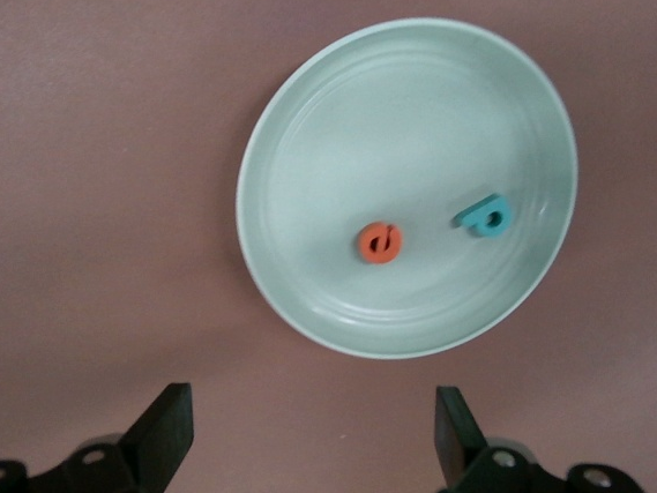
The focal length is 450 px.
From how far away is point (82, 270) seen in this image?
0.271 meters

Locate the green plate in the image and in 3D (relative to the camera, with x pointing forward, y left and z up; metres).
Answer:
(254, 177), at (0.240, 0.039, 0.037)

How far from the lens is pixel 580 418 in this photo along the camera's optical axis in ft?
1.206

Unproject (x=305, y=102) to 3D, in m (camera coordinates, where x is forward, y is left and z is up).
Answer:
(0.239, 0.012, 0.078)

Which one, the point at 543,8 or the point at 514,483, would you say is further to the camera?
the point at 543,8

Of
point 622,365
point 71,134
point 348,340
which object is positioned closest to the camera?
point 71,134

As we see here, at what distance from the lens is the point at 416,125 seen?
0.839 feet

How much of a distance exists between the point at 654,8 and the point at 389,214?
197 mm

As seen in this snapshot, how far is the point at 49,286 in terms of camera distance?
0.895ft

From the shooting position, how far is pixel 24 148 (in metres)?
0.242

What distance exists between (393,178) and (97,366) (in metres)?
0.225

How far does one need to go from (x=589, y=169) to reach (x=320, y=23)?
19.5cm

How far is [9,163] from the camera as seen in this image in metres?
0.244

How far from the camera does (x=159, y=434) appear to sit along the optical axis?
0.422ft

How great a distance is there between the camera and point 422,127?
0.256 metres

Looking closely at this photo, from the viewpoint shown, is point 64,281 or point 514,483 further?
point 64,281

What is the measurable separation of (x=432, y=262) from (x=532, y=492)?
0.198 metres

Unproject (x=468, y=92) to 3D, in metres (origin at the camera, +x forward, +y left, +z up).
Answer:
(0.250, -0.080, 0.088)
